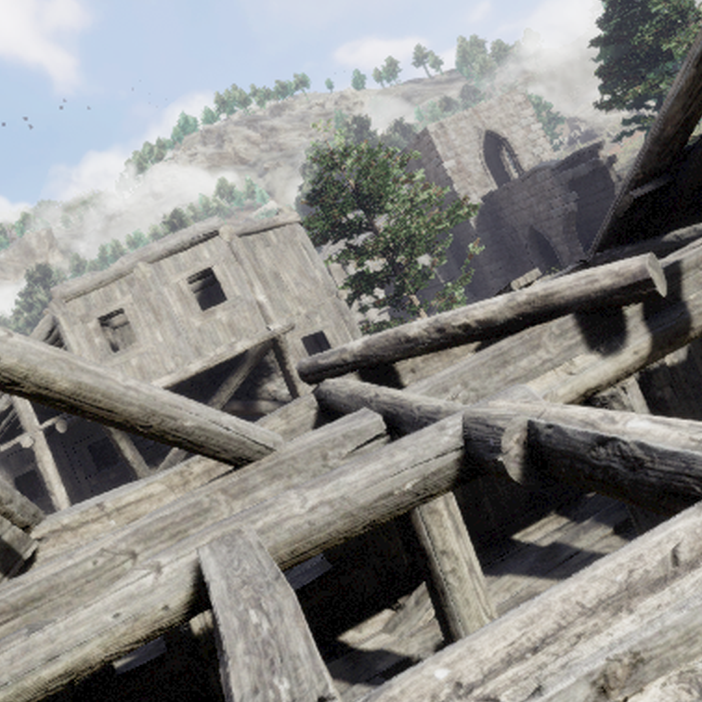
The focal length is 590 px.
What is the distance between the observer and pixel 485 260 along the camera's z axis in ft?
106

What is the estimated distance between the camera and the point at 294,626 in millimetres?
2651

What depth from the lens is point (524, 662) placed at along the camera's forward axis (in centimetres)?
200

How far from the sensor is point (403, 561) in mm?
8734

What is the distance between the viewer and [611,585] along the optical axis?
2172mm

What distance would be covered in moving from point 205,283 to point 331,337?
26.6 feet

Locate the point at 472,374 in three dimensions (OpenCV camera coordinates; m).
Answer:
(1.15, 0.20, 6.20)

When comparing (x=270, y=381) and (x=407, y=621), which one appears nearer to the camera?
(x=407, y=621)

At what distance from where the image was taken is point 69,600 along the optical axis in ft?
16.3

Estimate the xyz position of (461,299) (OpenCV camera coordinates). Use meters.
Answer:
(3.23, -1.64, 18.93)

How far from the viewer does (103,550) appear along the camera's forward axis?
5.04 meters

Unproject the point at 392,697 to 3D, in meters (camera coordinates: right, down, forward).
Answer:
(0.11, 1.11, 2.08)

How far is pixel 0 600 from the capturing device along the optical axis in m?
4.80

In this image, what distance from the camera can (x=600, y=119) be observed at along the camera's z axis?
76066 mm

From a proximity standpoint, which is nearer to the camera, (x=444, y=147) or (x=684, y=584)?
(x=684, y=584)

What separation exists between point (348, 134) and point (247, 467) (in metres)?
65.8

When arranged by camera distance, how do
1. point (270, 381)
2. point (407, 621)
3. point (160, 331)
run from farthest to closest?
point (270, 381), point (160, 331), point (407, 621)

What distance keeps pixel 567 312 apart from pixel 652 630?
5.02 metres

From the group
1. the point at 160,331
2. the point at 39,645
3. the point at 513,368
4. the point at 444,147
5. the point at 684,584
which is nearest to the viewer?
the point at 684,584

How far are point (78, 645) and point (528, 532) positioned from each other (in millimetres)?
6945

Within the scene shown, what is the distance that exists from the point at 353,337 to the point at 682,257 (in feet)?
35.8

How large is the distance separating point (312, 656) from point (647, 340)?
5.49 metres

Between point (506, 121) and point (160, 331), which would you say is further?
point (506, 121)
